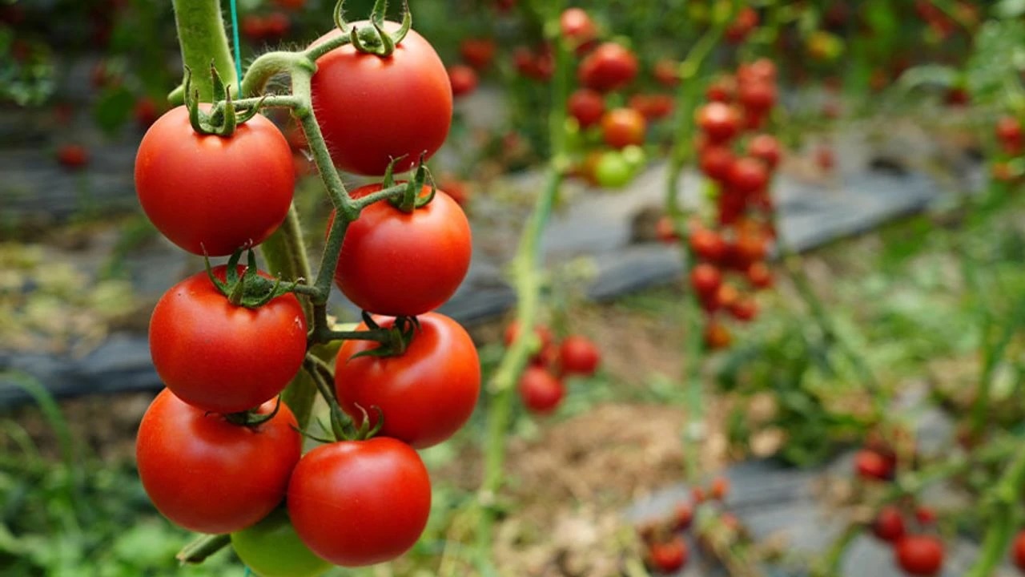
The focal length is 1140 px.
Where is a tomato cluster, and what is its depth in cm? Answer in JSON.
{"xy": [271, 335], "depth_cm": 43.3}
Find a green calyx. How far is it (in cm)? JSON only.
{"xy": [247, 282], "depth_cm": 43.3}
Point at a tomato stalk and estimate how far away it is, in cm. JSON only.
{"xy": [526, 303], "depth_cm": 115.0}
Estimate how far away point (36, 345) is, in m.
1.464
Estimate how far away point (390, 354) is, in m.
0.487
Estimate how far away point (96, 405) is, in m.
1.466
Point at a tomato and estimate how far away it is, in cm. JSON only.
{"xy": [213, 463], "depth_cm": 45.5}
